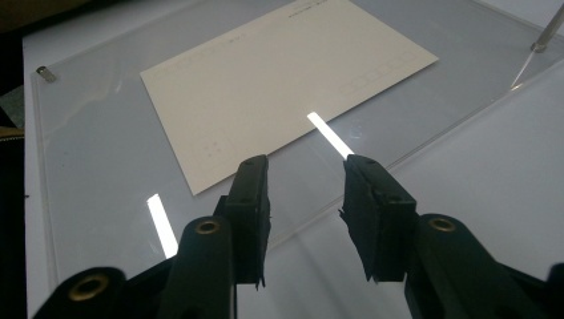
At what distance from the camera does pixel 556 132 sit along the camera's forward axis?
0.163 meters

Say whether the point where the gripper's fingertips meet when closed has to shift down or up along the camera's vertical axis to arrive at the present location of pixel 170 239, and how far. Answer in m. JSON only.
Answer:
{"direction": "down", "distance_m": 0.040}

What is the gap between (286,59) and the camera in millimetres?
231

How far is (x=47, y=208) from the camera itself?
185mm

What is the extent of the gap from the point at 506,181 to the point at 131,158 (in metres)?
0.227

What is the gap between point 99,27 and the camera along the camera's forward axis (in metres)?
0.303

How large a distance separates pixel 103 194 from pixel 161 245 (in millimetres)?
58

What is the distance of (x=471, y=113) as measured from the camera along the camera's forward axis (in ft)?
0.584

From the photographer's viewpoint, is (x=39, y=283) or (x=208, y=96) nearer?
(x=39, y=283)

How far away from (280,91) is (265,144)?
0.048 m

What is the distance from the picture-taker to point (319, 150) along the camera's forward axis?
180 millimetres

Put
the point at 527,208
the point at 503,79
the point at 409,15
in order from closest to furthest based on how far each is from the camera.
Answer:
the point at 527,208 < the point at 503,79 < the point at 409,15

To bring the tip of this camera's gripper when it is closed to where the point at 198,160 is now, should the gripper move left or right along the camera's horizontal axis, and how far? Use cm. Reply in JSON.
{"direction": "left", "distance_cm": 6.3}

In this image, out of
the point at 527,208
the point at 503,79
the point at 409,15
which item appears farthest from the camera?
the point at 409,15

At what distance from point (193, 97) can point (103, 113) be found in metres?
0.073

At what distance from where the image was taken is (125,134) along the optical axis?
8.26 inches

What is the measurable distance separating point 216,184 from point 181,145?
0.041 m

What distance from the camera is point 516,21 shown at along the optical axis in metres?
0.217

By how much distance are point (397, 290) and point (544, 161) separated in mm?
109

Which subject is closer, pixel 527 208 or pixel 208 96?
pixel 527 208

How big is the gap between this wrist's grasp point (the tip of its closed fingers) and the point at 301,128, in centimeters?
8.3

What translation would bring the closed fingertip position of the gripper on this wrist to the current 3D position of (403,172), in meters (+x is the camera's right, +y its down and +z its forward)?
(0.061, 0.001, 0.052)

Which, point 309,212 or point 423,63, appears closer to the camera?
point 309,212

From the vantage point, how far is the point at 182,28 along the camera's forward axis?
0.273 metres

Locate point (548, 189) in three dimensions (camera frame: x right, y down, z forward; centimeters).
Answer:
(13.7, 1.5, 14.7)

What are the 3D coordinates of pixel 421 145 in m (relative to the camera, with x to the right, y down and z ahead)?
(0.083, -0.008, 0.171)

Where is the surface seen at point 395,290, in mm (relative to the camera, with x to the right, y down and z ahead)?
(53, 61, 134)
